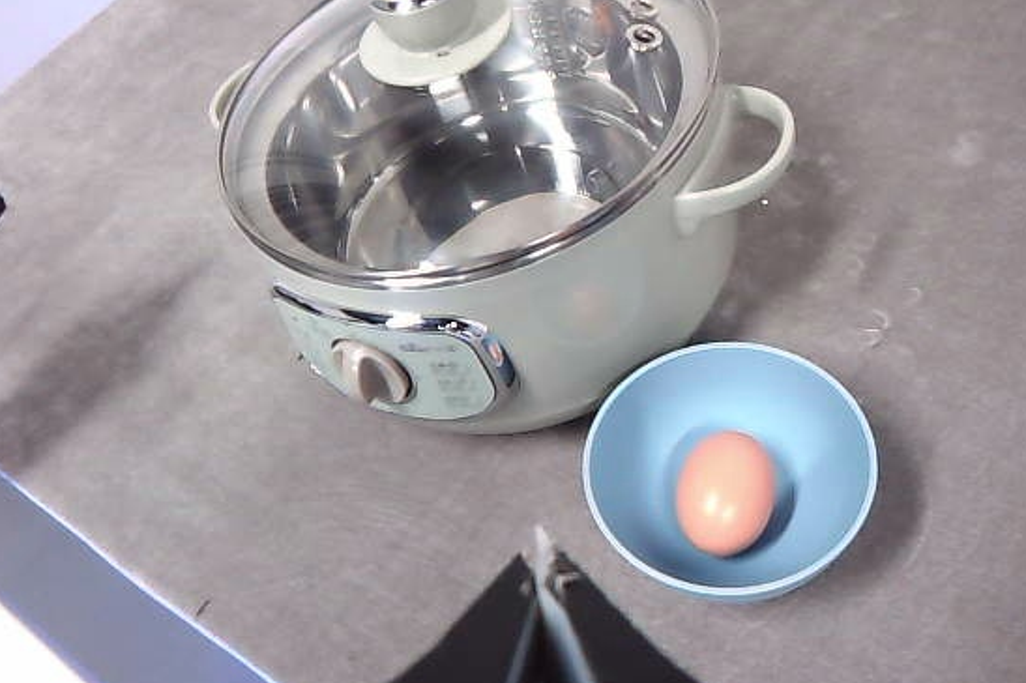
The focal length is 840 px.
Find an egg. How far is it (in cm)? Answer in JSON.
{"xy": [725, 491], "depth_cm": 36.8}
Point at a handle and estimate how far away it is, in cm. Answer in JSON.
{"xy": [697, 206], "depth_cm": 35.4}
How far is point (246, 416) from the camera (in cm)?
49.8
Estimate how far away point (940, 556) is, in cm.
37.2
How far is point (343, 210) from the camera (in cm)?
47.2
